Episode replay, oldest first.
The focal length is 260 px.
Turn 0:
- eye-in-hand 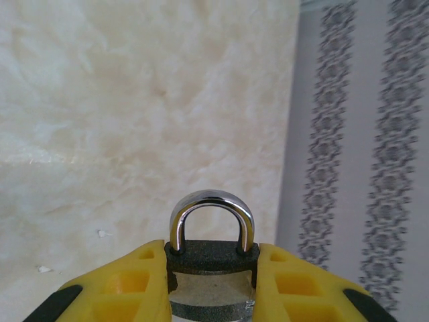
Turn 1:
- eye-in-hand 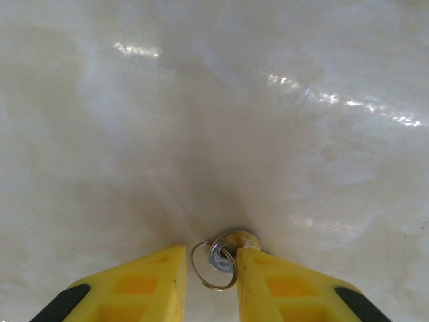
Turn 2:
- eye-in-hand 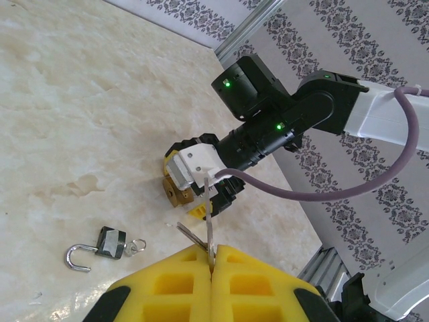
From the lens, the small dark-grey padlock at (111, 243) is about 29.8 cm away.
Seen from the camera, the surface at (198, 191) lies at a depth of 32.5 cm.
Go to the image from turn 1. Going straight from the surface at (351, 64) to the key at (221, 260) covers 7.5 cm.
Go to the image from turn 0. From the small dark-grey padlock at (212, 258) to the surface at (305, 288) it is 2.9 cm.
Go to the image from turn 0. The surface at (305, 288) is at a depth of 7.2 cm.
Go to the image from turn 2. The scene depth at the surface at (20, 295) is 23.0 cm.
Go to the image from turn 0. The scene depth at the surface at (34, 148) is 18.9 cm.
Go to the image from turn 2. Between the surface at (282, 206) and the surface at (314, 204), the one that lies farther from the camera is the surface at (314, 204).
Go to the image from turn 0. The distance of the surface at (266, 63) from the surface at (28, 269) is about 45.7 cm.
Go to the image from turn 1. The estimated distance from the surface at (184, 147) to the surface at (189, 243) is 3.6 cm.
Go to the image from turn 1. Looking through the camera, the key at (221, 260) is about 9.5 cm away.
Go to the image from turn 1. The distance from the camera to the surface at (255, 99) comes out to 7.4 cm.
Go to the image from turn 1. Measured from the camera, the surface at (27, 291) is 10.3 cm away.
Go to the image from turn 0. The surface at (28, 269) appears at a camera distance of 19.3 cm.
